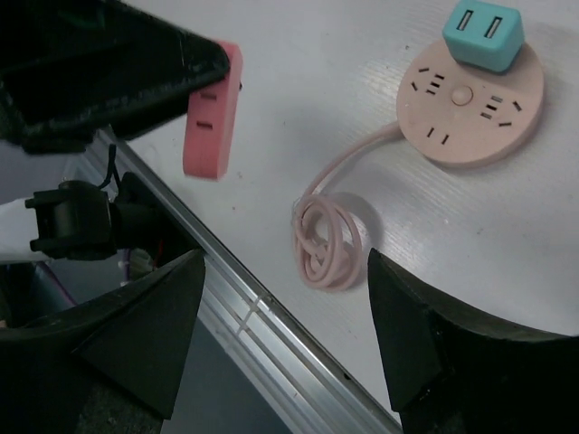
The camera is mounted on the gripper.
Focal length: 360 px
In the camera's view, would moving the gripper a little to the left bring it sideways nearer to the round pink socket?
No.
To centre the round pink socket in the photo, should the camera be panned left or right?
Right.
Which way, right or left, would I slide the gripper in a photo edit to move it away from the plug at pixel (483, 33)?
Left.
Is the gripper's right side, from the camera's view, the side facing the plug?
Yes.
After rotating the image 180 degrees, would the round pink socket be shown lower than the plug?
No.
